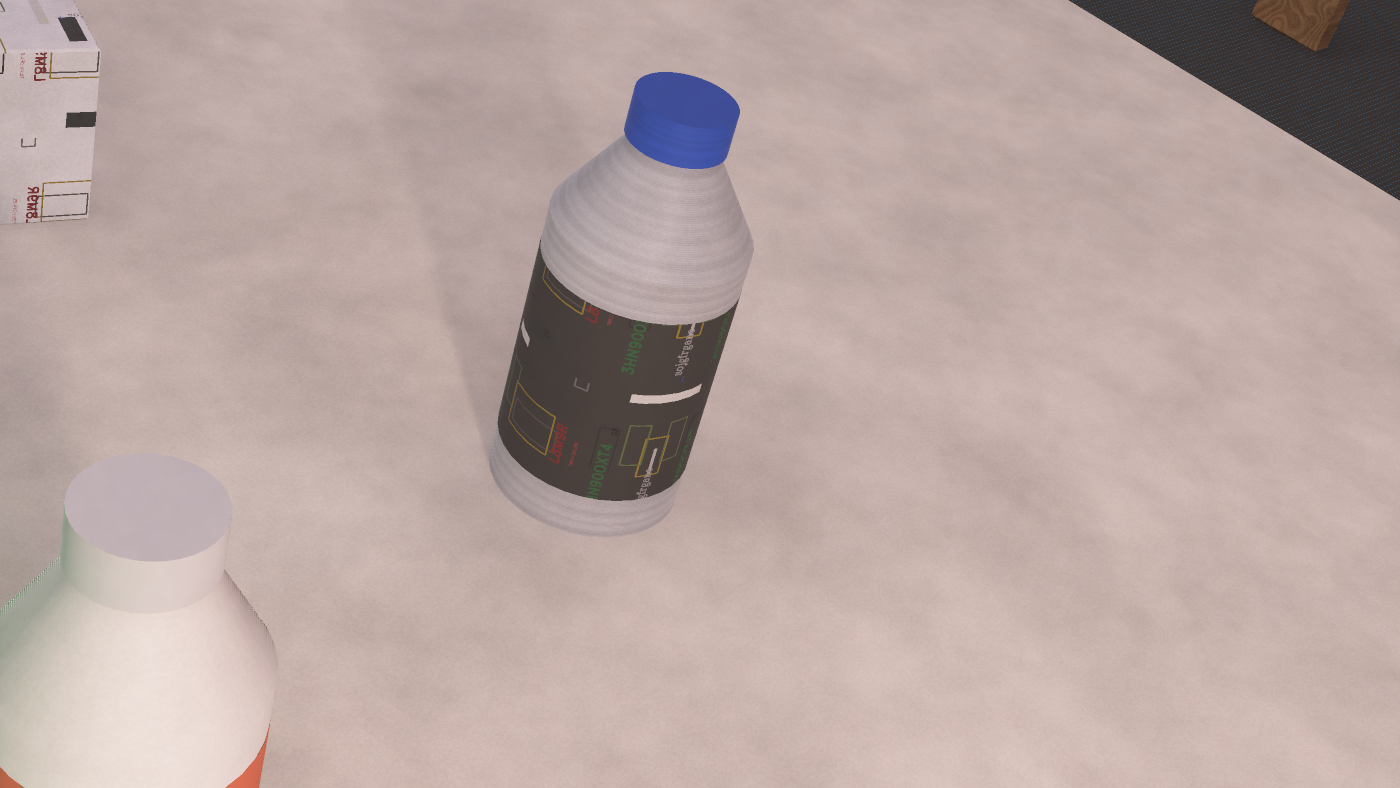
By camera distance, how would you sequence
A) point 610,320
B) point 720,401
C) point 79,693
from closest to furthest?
1. point 79,693
2. point 610,320
3. point 720,401

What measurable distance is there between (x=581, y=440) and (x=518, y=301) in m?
0.124

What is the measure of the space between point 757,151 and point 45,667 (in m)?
0.499

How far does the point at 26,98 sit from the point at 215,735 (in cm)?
31.9

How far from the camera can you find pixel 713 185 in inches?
21.39

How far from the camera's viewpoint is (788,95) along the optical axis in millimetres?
862

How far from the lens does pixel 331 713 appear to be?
0.512 m

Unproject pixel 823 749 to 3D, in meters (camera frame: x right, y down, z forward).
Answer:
(0.035, 0.099, 0.546)

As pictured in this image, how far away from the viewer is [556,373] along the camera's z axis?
1.851ft

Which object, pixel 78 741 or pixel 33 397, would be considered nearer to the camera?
pixel 78 741

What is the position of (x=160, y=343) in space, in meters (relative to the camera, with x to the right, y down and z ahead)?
(-0.170, -0.016, 0.616)

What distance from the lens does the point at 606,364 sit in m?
0.556

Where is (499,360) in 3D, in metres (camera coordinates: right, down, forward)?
(-0.067, -0.011, 0.653)

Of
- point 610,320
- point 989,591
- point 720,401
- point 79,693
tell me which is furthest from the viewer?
point 720,401

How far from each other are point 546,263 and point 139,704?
0.740 feet

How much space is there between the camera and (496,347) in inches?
25.92

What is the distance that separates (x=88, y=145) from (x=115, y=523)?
0.319 metres

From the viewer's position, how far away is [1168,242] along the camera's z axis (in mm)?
841

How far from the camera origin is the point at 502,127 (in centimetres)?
77.7

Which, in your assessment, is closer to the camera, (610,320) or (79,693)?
(79,693)

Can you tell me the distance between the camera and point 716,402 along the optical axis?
665 millimetres

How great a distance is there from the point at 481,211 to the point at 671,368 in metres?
0.190
